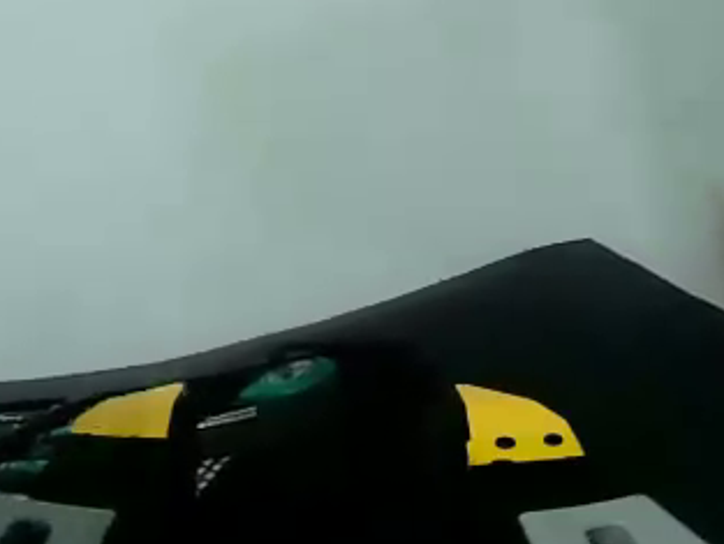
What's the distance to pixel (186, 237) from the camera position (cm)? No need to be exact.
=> 64
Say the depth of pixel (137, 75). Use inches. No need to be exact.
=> 24
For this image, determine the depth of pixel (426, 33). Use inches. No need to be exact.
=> 20
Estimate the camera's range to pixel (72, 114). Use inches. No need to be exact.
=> 25
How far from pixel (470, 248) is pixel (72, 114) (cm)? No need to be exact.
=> 62
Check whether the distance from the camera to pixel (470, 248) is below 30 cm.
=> no
